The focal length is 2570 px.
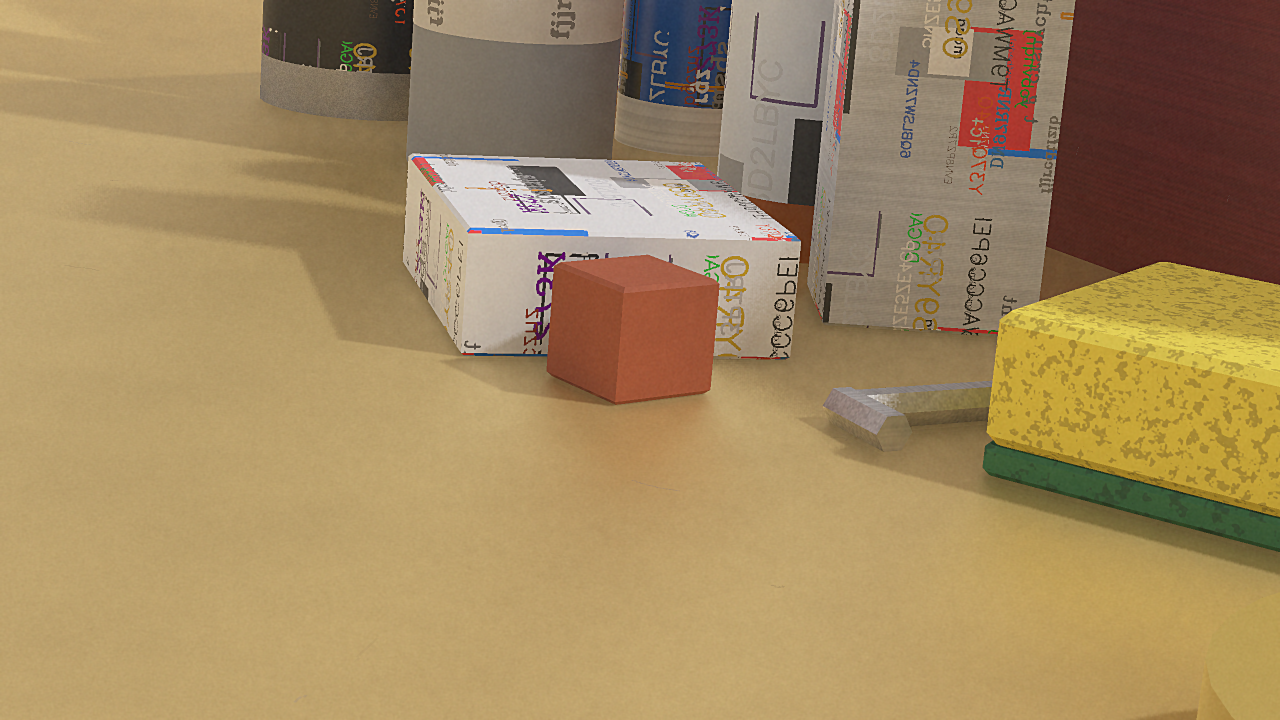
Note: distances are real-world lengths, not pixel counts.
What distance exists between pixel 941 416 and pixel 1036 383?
43 mm

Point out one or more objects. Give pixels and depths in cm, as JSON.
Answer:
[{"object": "hex key", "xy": [905, 410], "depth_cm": 51.2}, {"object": "box", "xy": [588, 211], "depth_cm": 56.1}]

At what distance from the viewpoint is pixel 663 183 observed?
0.599 m

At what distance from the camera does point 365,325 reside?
1.837 feet

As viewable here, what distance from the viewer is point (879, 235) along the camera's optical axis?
587mm

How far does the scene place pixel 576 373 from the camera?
0.523m

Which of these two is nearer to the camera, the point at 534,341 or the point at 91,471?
the point at 91,471

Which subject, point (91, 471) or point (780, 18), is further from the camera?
point (780, 18)

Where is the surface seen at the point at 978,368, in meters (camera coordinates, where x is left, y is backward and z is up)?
(-0.074, -0.565, -0.002)

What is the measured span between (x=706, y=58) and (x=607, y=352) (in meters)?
0.283

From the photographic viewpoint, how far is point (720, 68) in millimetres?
783

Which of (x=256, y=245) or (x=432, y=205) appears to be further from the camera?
(x=256, y=245)

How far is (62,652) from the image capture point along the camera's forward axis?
14.49 inches

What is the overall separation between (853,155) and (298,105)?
278 mm

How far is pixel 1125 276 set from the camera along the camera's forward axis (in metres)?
0.518

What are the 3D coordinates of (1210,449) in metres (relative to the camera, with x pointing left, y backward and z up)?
(-0.102, -0.459, -0.016)

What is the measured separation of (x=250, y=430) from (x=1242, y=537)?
0.597ft

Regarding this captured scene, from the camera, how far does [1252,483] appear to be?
1.495 ft
